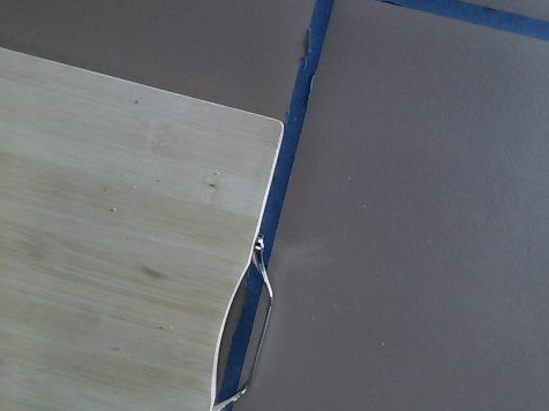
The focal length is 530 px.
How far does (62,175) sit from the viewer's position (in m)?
0.30

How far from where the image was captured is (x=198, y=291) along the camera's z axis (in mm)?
299

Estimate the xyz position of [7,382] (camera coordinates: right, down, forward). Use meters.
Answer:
(-0.152, 0.101, 0.303)

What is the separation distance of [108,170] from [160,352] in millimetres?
107

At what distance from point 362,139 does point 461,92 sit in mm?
62

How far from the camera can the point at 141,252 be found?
0.30 m

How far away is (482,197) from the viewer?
30.5cm

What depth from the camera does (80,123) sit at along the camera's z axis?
0.977 ft

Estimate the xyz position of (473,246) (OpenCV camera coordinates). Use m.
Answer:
(0.114, 0.024, 0.306)

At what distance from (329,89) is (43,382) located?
9.19 inches

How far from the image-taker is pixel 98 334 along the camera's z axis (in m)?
0.30

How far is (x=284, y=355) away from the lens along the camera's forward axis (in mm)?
310

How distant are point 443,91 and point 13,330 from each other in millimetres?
279

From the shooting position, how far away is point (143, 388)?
0.30m

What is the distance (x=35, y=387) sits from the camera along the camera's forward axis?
30.2cm

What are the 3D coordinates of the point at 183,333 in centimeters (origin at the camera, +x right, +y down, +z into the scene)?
(-5.1, 7.2, 30.0)

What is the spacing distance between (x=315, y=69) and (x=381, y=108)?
44 millimetres

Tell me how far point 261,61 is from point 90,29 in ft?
0.33
